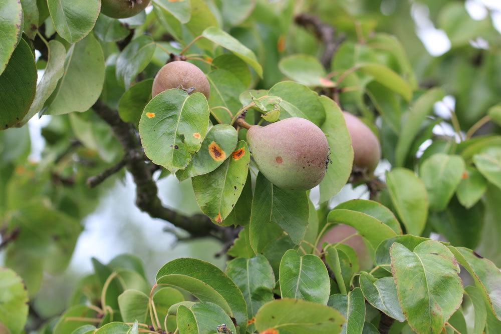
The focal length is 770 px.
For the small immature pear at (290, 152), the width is 4.6 centimeters.
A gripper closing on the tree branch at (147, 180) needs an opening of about 1.6 centimeters.
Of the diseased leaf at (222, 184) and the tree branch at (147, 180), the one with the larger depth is the tree branch.
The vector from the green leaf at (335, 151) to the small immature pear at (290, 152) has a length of 7.9 centimeters.
